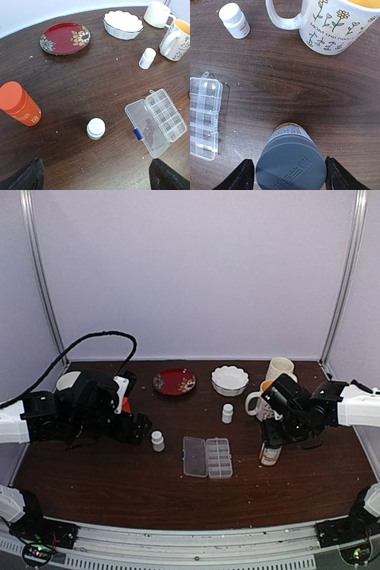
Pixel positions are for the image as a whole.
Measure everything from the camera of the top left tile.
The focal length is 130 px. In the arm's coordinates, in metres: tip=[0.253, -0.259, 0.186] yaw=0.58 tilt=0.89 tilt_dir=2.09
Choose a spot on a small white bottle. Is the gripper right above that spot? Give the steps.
Small white bottle: at (95, 128)
Where the gripper would land: (90, 163)
Gap right in the image ≈ 0.006 m
Gap up in the image ≈ 0.061 m
Image right, in the arm's axes = (cos(yaw), sin(yaw)) = (cos(0.58), sin(0.58)) = (0.836, 0.548)
Image up, in the arm's axes = (-sin(yaw), cos(yaw)) = (-0.548, 0.836)
Move = gap right * image right + gap up * image up = 0.006 * (0.836, 0.548) + 0.061 * (-0.548, 0.836) = (-0.028, 0.054) m
New position = tip + move = (0.253, -0.259) + (-0.028, 0.054) = (0.225, -0.205) m
Length of the move = sqrt((-0.028)^2 + 0.054^2) = 0.061 m
Lined up (within 0.02 m)? 0.061 >= 0.02, so no
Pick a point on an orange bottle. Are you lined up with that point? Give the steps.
Orange bottle: at (18, 103)
Where the gripper would land: (90, 163)
Gap right in the image ≈ -0.118 m
Gap up in the image ≈ 0.081 m
Image right, in the arm's axes = (cos(yaw), sin(yaw)) = (cos(0.58), sin(0.58)) = (0.836, 0.548)
Image up, in the arm's axes = (-sin(yaw), cos(yaw)) = (-0.548, 0.836)
Move = gap right * image right + gap up * image up = -0.118 * (0.836, 0.548) + 0.081 * (-0.548, 0.836) = (-0.143, 0.003) m
New position = tip + move = (0.253, -0.259) + (-0.143, 0.003) = (0.110, -0.256) m
Length of the move = sqrt((-0.143)^2 + 0.003^2) = 0.143 m
Lined up (within 0.02 m)? 0.143 >= 0.02, so no
